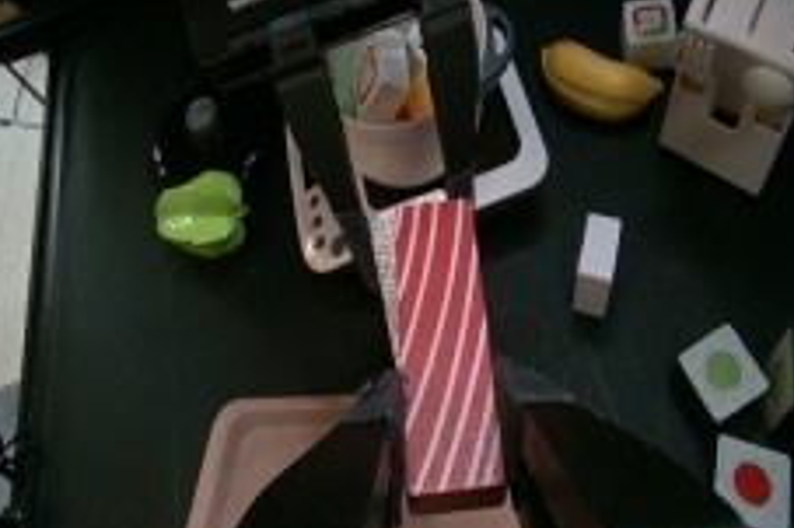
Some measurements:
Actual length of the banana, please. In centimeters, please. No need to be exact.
8 centimeters.
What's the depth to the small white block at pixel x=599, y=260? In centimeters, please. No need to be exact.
36 centimeters.
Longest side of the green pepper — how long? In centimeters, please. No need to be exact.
7 centimeters.
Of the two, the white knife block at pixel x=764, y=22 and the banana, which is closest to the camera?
The white knife block.
